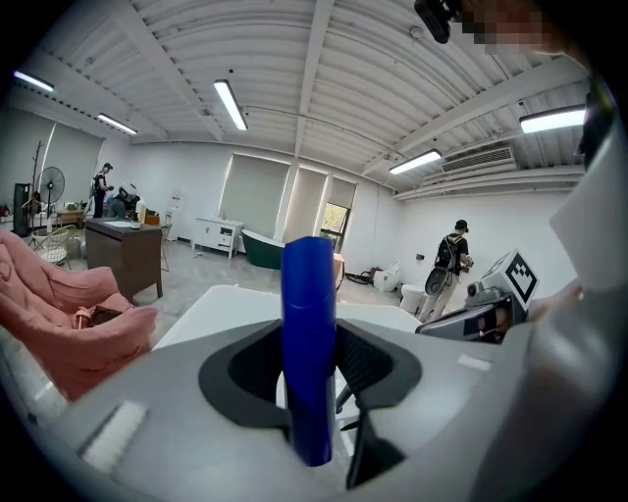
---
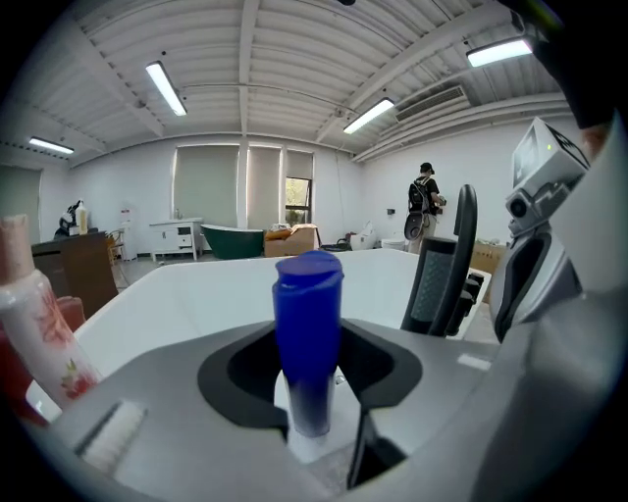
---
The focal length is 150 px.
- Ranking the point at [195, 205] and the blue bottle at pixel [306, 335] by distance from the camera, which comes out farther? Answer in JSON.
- {"answer": "point at [195, 205]"}
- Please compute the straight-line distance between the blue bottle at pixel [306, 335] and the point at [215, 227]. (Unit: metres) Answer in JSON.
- {"answer_m": 3.34}
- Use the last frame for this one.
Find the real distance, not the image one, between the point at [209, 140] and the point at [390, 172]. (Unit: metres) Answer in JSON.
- {"answer_m": 4.51}
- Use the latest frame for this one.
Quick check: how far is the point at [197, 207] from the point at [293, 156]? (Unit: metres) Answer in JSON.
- {"answer_m": 2.72}
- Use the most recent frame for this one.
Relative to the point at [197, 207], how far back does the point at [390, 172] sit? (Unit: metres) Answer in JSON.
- {"answer_m": 0.44}
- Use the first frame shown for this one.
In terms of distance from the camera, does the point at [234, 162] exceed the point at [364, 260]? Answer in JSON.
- {"answer": false}
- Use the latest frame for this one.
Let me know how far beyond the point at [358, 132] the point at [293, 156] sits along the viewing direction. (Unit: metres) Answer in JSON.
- {"answer_m": 0.53}
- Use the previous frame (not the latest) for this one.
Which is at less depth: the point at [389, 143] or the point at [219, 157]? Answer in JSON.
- {"answer": "point at [389, 143]"}
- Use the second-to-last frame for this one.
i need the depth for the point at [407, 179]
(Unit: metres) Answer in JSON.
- {"answer_m": 3.35}
